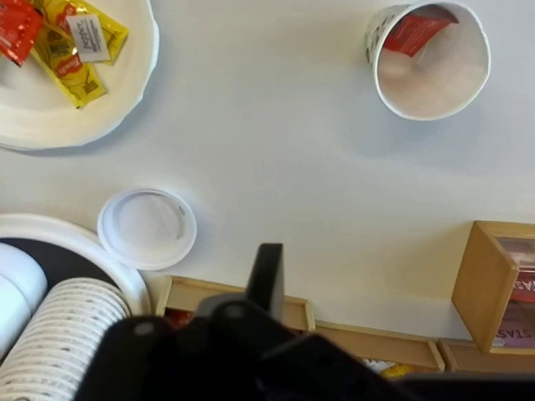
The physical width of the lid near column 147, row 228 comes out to 9.3 cm.
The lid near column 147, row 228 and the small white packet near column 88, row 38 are 18.5 cm apart.
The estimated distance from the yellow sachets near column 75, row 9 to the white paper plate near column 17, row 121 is 11.5 cm.
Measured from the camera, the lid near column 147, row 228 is 50.7 cm away.
